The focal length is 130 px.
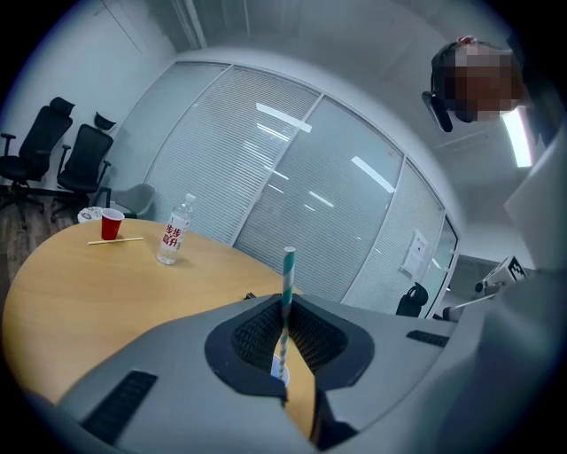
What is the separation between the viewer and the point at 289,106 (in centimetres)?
95.4

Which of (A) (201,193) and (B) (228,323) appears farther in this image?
(A) (201,193)

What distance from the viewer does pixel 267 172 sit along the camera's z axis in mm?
978

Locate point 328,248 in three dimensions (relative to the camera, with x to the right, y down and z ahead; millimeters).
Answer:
(368, 160, 1053)

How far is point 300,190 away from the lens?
39.68 inches

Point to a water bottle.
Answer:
(175, 233)

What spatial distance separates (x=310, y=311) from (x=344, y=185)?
1.15m

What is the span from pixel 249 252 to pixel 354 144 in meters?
1.32

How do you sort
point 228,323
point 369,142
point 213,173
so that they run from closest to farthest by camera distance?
point 228,323, point 213,173, point 369,142

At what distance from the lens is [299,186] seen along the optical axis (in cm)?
100.6

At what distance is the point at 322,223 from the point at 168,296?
3.299ft

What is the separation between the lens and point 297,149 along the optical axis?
38.79 inches

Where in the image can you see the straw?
(287, 282)

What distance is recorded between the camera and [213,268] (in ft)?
1.59

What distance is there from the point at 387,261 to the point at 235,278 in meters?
1.37

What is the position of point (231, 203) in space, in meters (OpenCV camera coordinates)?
(-0.391, -0.195, 0.971)

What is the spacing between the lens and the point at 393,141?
103.3cm

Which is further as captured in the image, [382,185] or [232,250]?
[382,185]

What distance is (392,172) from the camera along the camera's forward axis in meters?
1.06
